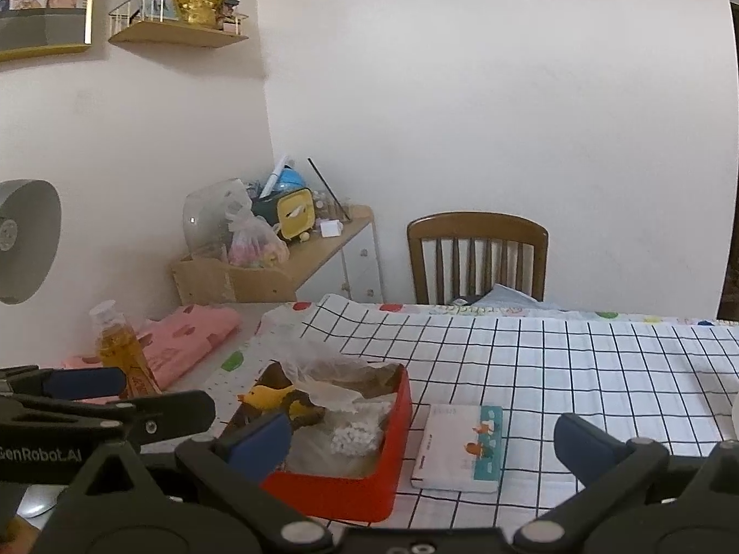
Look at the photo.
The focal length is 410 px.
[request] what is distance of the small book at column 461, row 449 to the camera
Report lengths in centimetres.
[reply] 39.9 centimetres
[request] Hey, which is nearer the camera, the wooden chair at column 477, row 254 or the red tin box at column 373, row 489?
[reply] the red tin box
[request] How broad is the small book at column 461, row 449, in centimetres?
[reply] 8.8 centimetres
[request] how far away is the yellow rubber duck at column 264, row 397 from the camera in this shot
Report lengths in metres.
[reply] 0.428 metres
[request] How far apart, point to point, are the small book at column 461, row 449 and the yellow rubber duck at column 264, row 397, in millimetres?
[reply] 224 millimetres
